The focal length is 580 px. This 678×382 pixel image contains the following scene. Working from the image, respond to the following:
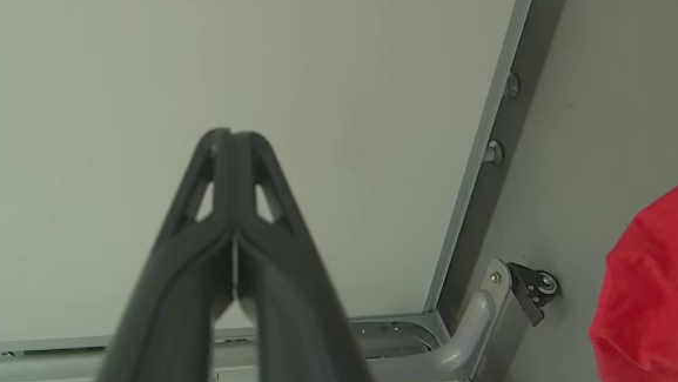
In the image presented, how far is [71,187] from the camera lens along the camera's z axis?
702 millimetres

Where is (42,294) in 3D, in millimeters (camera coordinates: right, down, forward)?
(-424, 156, 796)

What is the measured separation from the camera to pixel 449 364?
886 millimetres

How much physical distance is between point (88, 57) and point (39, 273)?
0.346 metres

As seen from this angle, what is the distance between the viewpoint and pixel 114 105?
25.64 inches

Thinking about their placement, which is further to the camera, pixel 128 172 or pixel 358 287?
pixel 358 287

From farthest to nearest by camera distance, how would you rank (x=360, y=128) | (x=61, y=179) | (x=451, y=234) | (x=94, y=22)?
(x=451, y=234)
(x=360, y=128)
(x=61, y=179)
(x=94, y=22)

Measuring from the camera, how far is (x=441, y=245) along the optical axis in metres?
0.940

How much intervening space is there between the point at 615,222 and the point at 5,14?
27.98 inches

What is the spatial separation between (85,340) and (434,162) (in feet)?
1.923

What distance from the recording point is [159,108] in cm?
67.3

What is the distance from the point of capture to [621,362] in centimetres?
44.2

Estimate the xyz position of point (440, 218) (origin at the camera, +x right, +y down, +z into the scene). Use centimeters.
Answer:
(14.2, 3.6, 90.4)

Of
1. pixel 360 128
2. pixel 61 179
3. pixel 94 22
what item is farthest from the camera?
pixel 360 128

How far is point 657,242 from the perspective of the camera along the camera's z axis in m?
0.408

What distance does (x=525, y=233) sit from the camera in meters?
0.879

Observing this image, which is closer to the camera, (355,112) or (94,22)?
(94,22)

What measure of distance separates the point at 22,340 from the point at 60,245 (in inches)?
8.15

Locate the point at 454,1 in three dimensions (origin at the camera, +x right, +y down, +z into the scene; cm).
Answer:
(13.5, -22.1, 68.8)

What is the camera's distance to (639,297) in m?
0.414

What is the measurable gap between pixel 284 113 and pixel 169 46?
171mm

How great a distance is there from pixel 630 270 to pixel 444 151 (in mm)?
428
